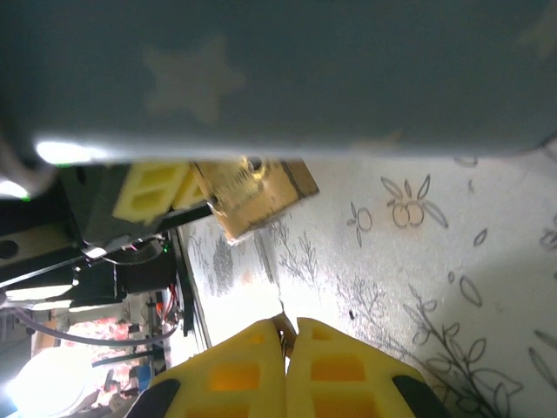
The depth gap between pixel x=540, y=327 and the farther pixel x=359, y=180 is 3.7 cm.
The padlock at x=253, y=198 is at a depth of 8.0 cm.
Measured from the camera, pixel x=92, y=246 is 10.9 cm away.
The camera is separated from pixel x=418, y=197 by 6.8 cm.
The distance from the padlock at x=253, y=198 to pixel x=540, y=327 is 5.7 cm.
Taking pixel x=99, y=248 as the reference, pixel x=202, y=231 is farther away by 18.5 cm.
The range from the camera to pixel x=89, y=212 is 8.7 cm.
